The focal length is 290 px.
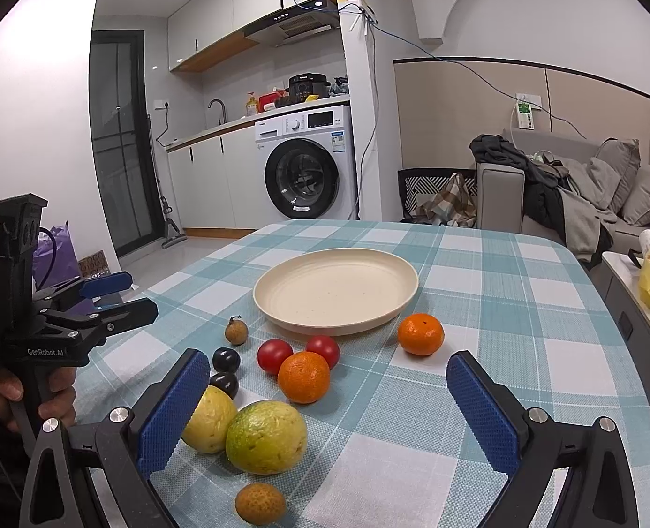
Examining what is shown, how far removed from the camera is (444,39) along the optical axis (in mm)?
1351

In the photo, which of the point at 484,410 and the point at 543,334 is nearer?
the point at 484,410

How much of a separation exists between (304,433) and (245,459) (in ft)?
0.127

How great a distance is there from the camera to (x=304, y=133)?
146.6cm

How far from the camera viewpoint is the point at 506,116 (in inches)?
54.12

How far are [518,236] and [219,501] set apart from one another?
620mm

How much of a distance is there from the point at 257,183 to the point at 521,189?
156.0cm

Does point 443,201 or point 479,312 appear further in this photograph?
point 443,201

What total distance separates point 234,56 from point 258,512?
9.629 feet

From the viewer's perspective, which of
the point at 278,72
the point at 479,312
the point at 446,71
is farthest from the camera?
the point at 278,72

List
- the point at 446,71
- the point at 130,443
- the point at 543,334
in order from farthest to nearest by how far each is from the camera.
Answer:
the point at 446,71 → the point at 543,334 → the point at 130,443

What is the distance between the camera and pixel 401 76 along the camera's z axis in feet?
5.199

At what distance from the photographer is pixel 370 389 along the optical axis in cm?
21.4

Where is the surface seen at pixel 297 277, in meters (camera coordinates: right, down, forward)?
(-0.040, 0.019, 0.409)

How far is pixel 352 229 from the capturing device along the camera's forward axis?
0.612 meters

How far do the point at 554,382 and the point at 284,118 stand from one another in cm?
166.2

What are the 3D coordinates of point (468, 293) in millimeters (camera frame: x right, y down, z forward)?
(179, 35, 327)

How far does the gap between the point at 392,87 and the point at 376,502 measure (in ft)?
6.431

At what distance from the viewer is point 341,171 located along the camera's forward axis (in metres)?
1.476

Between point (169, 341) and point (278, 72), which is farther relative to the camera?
point (278, 72)

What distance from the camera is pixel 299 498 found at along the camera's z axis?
0.432 feet

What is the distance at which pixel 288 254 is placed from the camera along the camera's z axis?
0.519 metres

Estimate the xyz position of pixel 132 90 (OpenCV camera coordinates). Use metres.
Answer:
(-1.684, -1.539, 1.759)
